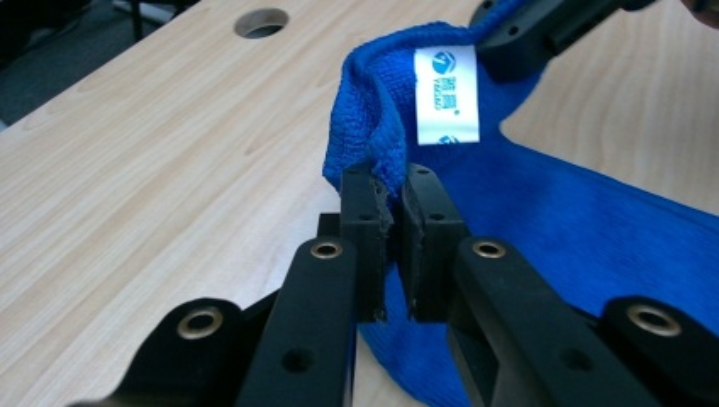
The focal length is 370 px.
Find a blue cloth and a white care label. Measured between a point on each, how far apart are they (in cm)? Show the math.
Blue cloth: pixel (613, 241), depth ≈ 17.6 cm
White care label: pixel (445, 63), depth ≈ 12.6 cm
Gap across the image ≈ 11.4 cm
Depth gap = 17.6 - 12.6 = 5.0 cm
Distance = √(gap across the image² + depth gap²) = √(11.4² + 5.0²) = 12.4 cm
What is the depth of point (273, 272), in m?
0.190
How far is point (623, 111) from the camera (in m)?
0.231
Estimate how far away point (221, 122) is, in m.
0.257
